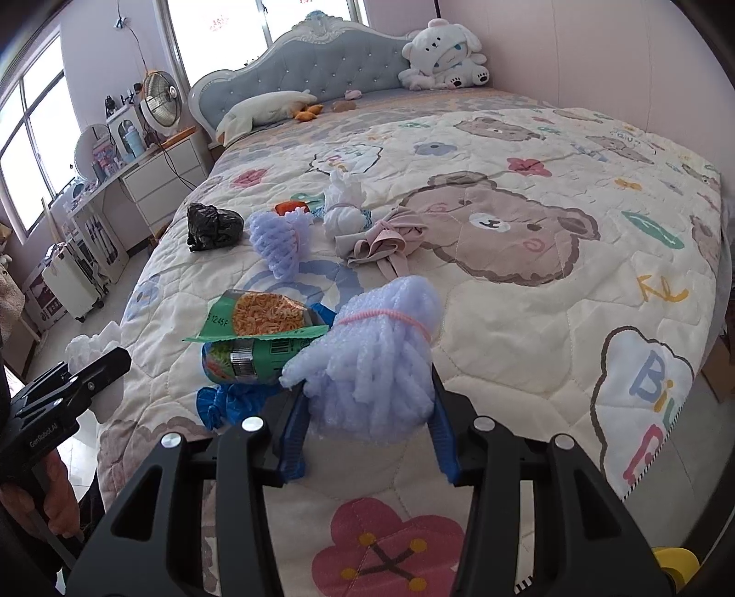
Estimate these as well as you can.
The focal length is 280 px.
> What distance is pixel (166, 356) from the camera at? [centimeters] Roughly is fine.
20
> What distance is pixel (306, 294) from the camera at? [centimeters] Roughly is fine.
24
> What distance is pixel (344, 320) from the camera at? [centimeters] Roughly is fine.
12
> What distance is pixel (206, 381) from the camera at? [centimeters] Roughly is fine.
18
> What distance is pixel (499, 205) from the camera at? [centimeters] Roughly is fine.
29
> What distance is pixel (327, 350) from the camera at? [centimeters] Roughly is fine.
11
